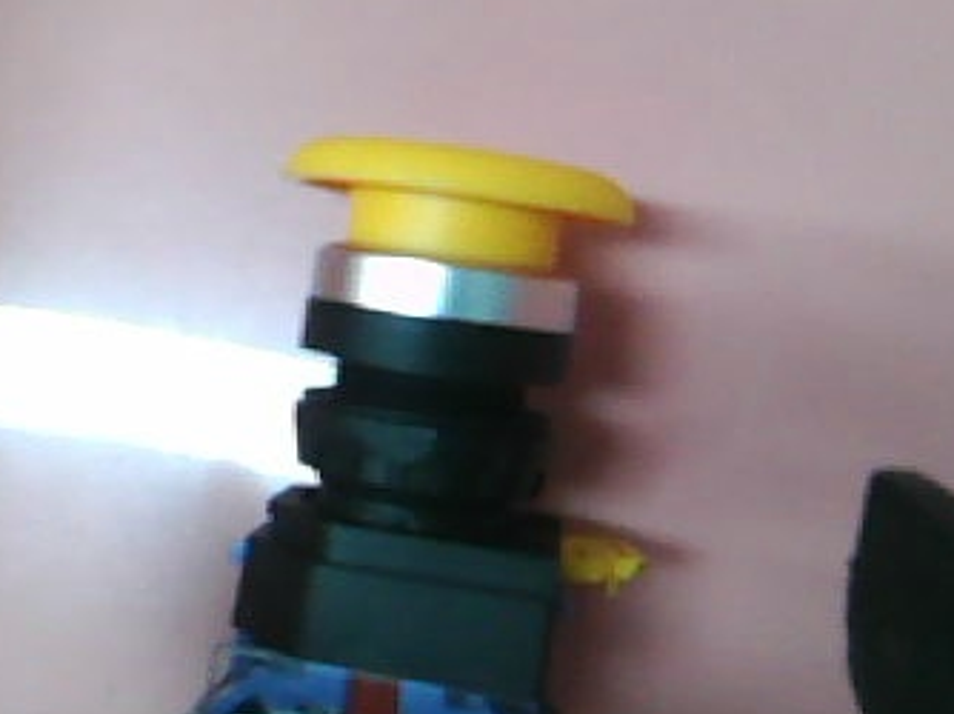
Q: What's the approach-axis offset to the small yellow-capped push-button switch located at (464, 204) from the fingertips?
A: 2.9 centimetres
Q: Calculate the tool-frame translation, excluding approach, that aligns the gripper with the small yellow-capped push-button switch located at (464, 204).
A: 0.6 centimetres to the right; 2.4 centimetres up
